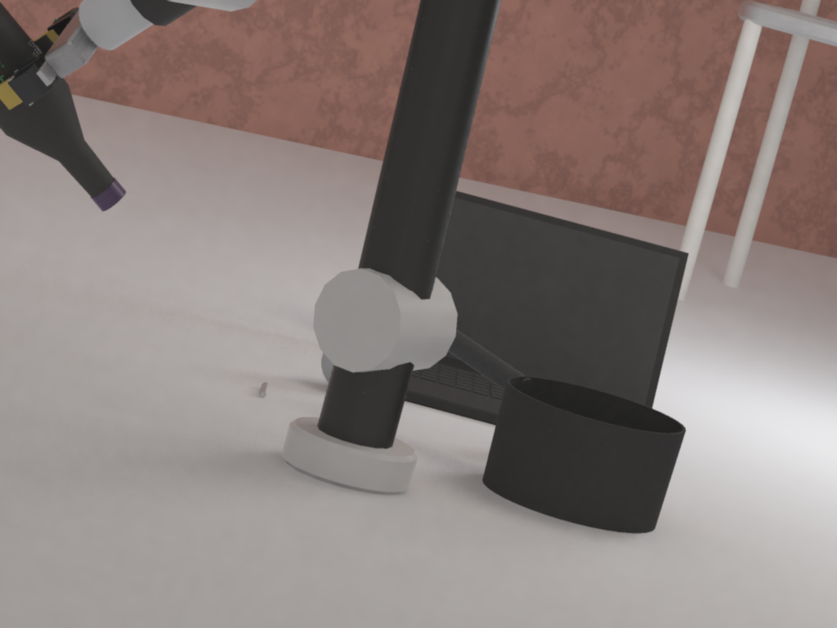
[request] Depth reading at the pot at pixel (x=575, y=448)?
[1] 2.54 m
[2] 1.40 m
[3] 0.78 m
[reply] [1] 2.54 m
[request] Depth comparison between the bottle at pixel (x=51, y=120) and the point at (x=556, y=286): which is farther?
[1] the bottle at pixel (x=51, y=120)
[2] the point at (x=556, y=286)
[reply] [2] the point at (x=556, y=286)
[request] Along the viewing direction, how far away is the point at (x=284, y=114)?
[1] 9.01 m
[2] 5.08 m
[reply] [2] 5.08 m
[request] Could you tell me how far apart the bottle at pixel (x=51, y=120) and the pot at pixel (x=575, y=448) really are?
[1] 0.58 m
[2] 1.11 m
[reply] [1] 0.58 m
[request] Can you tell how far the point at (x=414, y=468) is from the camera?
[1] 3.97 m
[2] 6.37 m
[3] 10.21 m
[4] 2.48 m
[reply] [4] 2.48 m
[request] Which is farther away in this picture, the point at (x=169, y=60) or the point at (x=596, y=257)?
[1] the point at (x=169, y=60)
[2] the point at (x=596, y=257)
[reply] [1] the point at (x=169, y=60)
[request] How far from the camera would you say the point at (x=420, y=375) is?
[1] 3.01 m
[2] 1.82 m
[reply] [1] 3.01 m
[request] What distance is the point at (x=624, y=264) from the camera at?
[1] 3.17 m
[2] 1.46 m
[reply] [1] 3.17 m
